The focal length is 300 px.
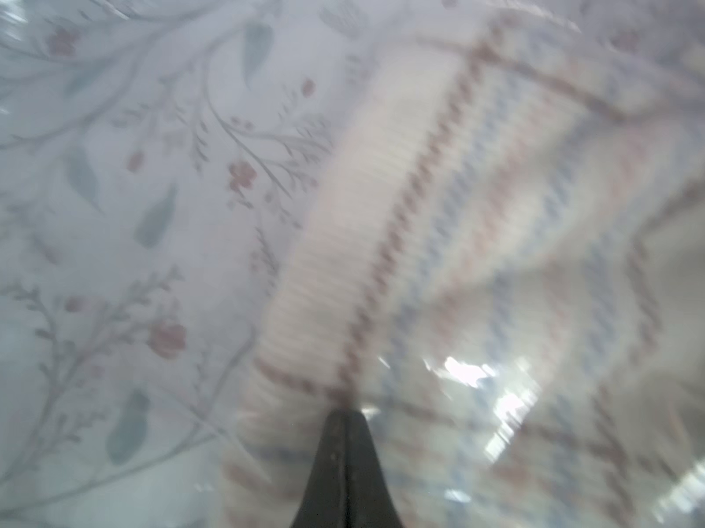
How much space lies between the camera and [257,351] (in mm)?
118

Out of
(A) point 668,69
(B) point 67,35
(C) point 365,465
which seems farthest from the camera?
(B) point 67,35

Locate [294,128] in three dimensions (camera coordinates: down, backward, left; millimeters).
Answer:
(-56, -129, 26)

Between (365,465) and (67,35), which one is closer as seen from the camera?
(365,465)

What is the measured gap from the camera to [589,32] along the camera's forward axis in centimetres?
11.7

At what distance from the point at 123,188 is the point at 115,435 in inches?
3.70

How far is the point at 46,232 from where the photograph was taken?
0.416 ft

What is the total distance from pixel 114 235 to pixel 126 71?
2.81 inches

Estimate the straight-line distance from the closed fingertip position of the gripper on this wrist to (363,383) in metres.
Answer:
0.019

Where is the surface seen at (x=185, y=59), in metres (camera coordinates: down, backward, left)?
(-0.087, -0.135, 0.076)

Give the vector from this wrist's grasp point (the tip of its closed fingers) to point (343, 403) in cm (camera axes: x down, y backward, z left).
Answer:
(0.0, -1.7, 0.5)

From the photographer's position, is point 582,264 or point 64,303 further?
point 64,303

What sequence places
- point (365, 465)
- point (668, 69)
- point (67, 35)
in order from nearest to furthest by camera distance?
point (365, 465), point (668, 69), point (67, 35)

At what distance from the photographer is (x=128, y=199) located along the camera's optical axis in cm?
12.7

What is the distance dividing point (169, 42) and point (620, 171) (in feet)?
0.609

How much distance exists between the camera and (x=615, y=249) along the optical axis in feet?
0.278

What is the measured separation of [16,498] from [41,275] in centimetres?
8.0

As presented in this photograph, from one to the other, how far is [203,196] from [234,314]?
0.049 meters

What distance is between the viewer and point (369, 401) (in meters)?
0.112

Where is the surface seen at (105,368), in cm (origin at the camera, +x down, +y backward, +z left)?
(3.9, -12.0, 9.9)

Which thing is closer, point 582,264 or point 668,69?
point 582,264

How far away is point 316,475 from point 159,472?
8.4cm

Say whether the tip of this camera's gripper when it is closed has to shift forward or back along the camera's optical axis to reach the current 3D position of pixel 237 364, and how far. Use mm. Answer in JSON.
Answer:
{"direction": "forward", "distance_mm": 23}

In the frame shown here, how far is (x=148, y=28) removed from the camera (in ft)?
0.450

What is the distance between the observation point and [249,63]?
0.439 ft

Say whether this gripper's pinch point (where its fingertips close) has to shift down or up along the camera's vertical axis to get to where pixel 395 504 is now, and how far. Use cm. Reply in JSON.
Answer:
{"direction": "down", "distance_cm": 3.2}

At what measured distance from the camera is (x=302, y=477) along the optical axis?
0.366 feet
